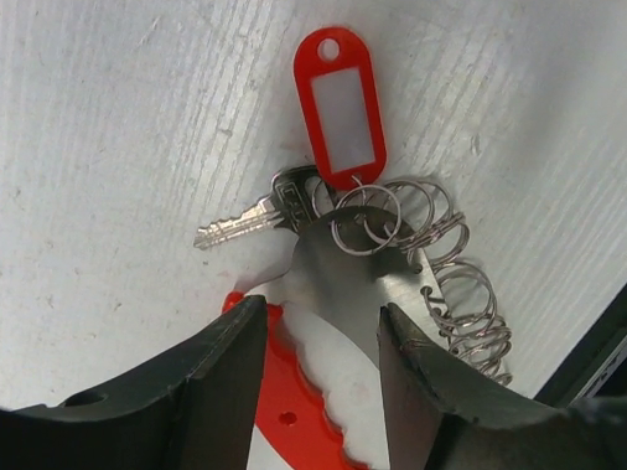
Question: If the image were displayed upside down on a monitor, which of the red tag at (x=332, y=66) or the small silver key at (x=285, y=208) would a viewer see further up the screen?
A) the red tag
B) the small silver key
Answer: B)

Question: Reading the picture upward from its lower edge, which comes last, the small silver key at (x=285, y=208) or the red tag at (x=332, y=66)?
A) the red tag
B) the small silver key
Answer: A)

